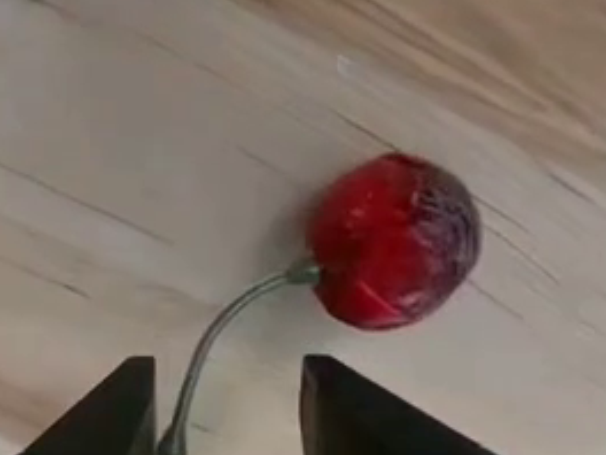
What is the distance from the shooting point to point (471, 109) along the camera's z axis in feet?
0.36

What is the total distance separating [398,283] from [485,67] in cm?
3.2

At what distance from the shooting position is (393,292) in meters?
0.11

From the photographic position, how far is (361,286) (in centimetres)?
10.9

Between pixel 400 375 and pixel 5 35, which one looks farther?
pixel 400 375

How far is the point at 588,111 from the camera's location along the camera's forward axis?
11.3cm

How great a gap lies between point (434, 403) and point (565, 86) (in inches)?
2.20

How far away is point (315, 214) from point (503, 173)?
0.091ft

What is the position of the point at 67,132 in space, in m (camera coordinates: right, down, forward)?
(-0.035, -0.014, 0.107)

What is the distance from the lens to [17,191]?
11.0 centimetres

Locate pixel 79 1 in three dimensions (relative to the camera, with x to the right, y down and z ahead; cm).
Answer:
(-3.1, -3.1, 9.9)

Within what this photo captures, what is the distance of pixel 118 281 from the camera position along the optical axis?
0.388 feet

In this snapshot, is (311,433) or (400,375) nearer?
(311,433)

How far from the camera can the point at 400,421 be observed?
8.4 centimetres

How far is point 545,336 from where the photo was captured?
5.06 inches

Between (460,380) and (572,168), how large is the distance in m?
0.04

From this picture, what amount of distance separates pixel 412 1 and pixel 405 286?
0.126 ft

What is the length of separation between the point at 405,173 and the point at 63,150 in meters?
0.05

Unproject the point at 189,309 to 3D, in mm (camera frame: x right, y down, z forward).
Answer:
(-19, 13, 122)

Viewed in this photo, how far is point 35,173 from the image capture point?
4.30 inches

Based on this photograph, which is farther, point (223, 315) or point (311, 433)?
point (223, 315)
